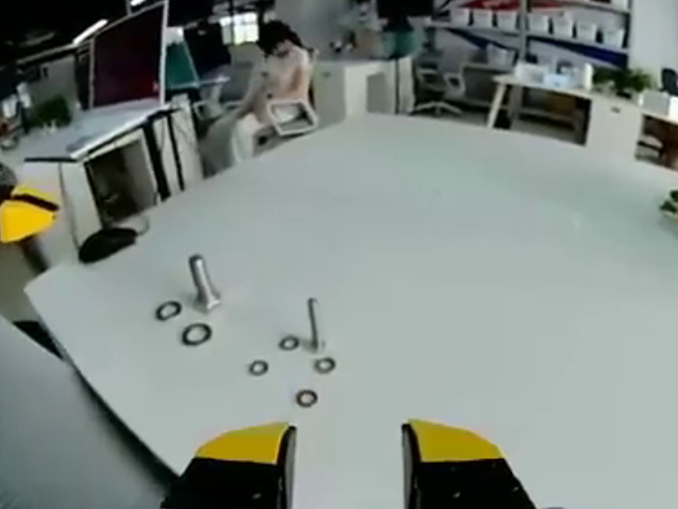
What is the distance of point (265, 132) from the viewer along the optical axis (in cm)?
237.9

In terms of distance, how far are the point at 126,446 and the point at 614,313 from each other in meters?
0.545

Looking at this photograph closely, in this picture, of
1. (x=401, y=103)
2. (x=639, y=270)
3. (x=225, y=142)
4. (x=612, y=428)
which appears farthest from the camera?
(x=401, y=103)

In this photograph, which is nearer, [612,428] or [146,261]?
[612,428]

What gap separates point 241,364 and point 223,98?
3.542m

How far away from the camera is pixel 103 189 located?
2499mm

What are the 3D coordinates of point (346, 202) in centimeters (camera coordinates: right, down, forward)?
(1.3, -9.1, 66.2)

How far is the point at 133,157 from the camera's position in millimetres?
2108

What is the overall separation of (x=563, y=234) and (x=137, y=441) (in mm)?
631

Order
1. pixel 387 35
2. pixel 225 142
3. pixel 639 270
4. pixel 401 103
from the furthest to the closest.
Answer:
1. pixel 401 103
2. pixel 387 35
3. pixel 225 142
4. pixel 639 270

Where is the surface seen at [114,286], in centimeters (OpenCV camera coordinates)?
(-32.1, 4.6, 47.7)

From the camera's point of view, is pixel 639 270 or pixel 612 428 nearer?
pixel 612 428

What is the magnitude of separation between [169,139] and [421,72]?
150.01 inches

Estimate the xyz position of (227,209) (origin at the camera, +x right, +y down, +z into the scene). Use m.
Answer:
(-0.201, -0.081, 0.666)

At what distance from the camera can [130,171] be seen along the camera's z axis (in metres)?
2.252

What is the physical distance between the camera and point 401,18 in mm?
3667

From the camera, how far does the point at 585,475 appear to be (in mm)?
220

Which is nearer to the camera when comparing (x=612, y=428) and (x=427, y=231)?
(x=612, y=428)

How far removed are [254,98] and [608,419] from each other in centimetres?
258.1

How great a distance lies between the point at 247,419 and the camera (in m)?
0.299

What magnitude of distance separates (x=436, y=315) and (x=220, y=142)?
2324mm

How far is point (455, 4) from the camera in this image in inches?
182.85

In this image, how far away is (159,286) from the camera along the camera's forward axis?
472 millimetres
